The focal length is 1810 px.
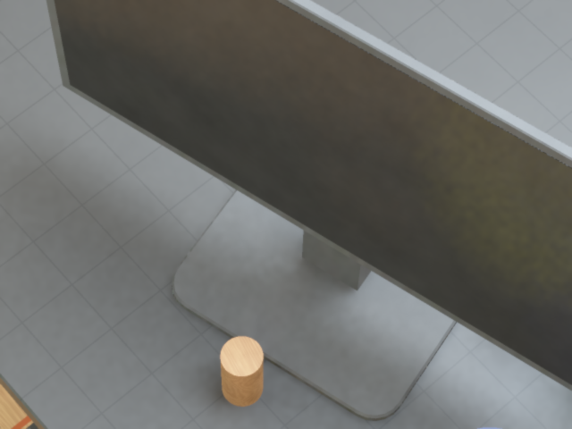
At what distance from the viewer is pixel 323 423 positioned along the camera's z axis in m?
1.462

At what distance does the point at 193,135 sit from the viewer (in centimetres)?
141.8

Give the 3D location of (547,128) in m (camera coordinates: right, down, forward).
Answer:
(0.229, -0.076, 1.584)

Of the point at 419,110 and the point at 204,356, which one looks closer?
the point at 419,110

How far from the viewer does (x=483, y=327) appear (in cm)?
138.7

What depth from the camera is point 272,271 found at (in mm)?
1510

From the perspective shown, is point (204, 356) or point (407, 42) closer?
point (204, 356)

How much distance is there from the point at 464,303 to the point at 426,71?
0.943 ft

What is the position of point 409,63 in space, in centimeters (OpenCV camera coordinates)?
(7.8, -9.5, 113.8)

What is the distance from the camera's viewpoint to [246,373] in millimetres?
1407

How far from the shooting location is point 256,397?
1460 millimetres

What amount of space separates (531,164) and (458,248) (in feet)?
0.560

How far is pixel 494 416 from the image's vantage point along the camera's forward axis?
1.467m

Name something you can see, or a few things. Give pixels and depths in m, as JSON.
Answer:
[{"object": "monitor", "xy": [344, 179], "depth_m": 1.321}]

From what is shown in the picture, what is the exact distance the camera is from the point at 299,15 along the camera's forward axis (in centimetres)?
116.4

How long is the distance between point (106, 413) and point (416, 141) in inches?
15.89

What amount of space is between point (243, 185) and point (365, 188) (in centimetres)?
15.8

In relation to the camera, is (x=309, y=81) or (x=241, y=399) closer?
(x=309, y=81)
